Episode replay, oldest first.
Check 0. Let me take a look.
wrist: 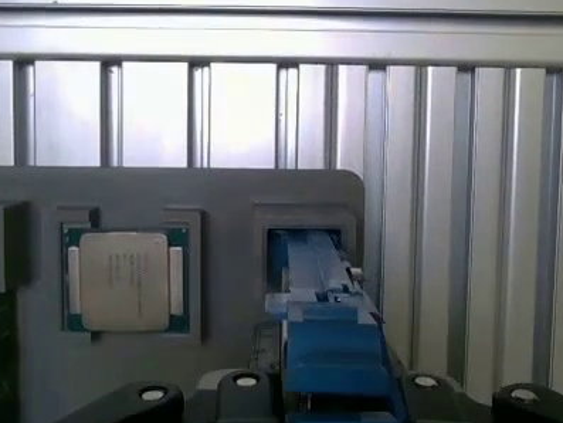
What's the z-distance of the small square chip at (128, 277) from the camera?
0.235m
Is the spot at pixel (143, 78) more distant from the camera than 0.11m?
yep
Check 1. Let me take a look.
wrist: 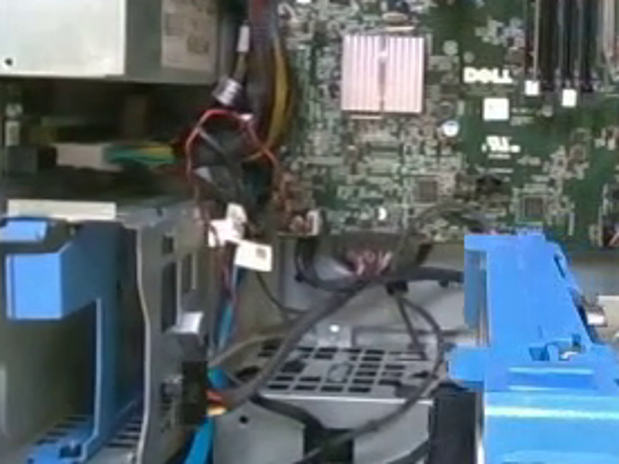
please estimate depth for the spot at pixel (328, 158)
0.500m
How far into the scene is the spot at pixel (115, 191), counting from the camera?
0.417m
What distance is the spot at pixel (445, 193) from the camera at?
0.491m
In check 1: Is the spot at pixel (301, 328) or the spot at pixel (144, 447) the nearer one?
the spot at pixel (144, 447)
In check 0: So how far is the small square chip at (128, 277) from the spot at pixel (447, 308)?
0.144m
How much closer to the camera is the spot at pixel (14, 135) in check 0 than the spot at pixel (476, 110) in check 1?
0.234m
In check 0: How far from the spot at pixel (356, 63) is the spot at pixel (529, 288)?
0.131m
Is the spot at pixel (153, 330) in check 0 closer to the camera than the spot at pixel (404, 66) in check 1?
yep
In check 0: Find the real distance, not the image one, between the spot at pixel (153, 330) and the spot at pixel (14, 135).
0.107m
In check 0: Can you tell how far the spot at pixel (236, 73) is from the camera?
0.249m
